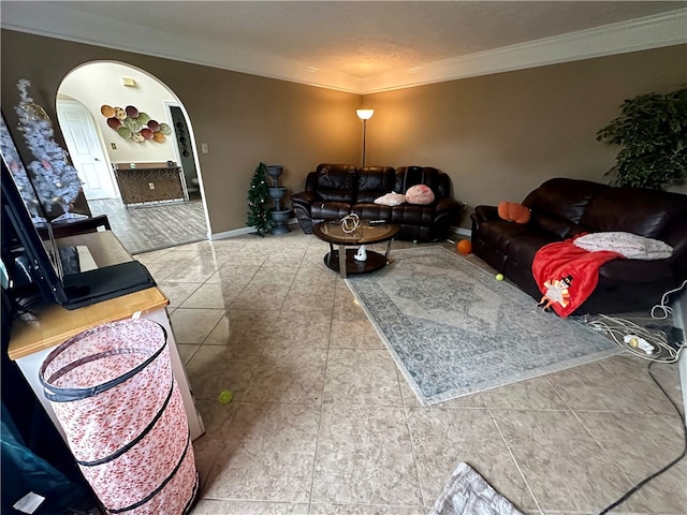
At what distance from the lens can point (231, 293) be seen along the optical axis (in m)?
2.67

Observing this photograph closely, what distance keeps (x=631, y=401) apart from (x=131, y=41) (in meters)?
5.11

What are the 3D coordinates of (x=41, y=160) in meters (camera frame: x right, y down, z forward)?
(-2.94, -0.94, 2.71)

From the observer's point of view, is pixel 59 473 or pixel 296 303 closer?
pixel 59 473

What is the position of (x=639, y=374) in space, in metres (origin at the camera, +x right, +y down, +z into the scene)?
(1.79, 0.71, 1.68)

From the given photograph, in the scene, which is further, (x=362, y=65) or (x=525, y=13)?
(x=362, y=65)

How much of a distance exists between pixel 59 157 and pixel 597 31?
549 centimetres

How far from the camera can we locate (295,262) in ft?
11.0

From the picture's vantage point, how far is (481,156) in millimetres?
3920

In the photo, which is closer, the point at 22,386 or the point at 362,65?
the point at 22,386

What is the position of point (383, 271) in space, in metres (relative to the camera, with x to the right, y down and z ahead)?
(0.44, 0.16, 3.05)

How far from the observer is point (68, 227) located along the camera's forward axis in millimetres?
2266

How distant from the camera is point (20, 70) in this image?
252 centimetres

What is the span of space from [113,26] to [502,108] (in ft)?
14.7

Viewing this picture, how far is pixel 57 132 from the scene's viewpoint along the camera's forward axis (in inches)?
109

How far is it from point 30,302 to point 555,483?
7.24ft

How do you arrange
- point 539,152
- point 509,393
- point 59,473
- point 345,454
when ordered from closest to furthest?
point 59,473
point 345,454
point 509,393
point 539,152

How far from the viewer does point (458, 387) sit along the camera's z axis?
1618mm

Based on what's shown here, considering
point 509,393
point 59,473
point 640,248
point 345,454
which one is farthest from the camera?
point 640,248

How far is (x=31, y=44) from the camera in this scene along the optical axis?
253 centimetres

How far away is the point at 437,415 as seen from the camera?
1458mm

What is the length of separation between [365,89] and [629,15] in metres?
3.50

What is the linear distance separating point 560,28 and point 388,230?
2626 millimetres
